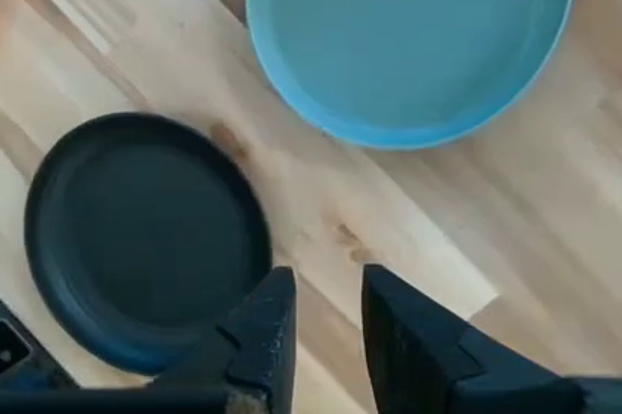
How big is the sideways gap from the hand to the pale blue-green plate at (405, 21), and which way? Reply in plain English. The off-center distance of the pale blue-green plate at (405, 21) from the gripper centerline is 0.066 m right.
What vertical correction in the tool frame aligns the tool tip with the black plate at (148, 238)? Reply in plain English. In gripper coordinates, the vertical correction needed to align with the black plate at (148, 238) is 0.099 m down.
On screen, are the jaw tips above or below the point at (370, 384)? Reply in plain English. The jaw tips appear above the point at (370, 384) in the camera image.
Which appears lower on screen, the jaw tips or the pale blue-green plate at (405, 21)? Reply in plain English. The jaw tips are lower in the image.
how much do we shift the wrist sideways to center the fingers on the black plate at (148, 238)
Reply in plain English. Compared with the fingertips, the black plate at (148, 238) sits off to the side by 0.114 m left.
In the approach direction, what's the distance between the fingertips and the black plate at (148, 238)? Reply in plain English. The remaining forward travel before the fingers are even with the black plate at (148, 238) is 0.244 m.
